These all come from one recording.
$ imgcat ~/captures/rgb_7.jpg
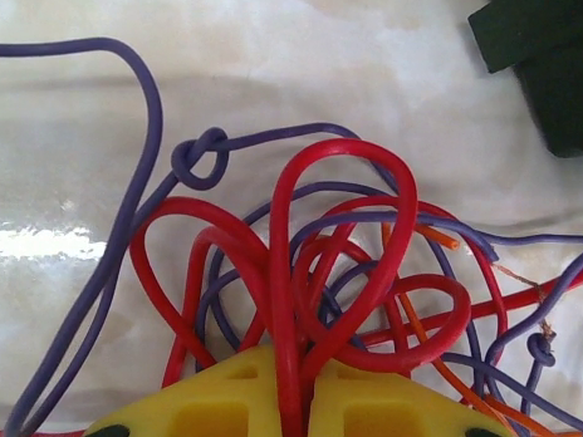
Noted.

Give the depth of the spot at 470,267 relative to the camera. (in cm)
11.4 centimetres.
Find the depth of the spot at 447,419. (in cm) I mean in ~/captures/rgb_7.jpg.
6.7 centimetres.
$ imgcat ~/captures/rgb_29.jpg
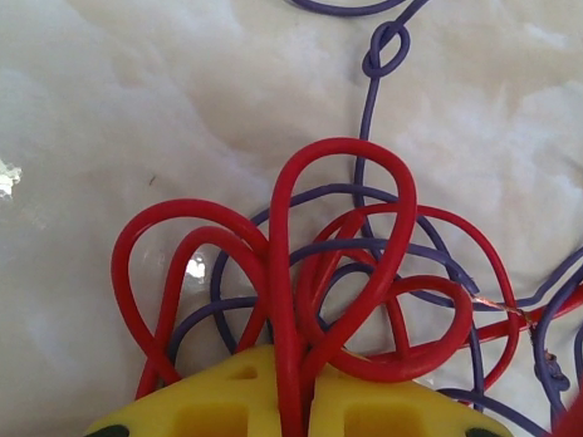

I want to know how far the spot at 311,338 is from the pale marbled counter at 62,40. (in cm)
6.7 centimetres.
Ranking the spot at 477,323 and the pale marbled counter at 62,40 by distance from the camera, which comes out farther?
The spot at 477,323.
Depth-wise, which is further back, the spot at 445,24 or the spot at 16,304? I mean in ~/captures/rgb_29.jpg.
The spot at 445,24.
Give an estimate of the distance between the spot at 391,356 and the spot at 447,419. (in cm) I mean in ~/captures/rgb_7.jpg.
1.2 centimetres.
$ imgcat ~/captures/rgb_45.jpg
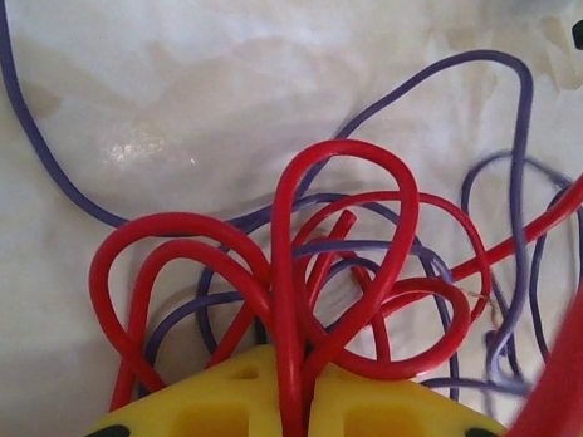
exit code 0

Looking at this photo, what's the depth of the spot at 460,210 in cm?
11.5 centimetres.
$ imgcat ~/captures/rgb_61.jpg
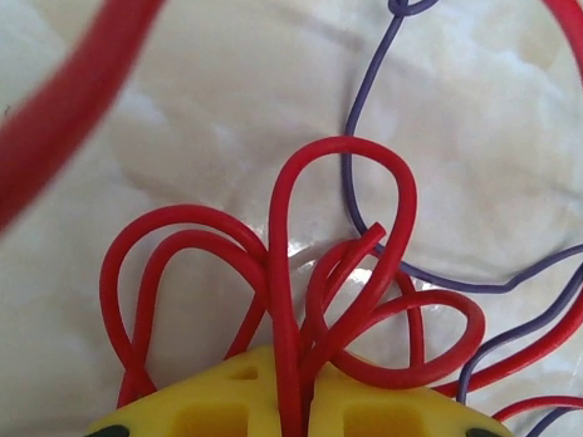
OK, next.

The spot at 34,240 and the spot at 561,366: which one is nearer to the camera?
The spot at 34,240.
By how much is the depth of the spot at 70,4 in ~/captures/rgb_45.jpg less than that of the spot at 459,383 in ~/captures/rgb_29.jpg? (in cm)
4.0 centimetres.
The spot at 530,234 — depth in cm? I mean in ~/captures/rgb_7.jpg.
11.8 centimetres.
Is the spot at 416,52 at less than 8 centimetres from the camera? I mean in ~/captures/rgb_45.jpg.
No.
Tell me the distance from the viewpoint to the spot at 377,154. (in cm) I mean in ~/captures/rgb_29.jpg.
8.5 centimetres.
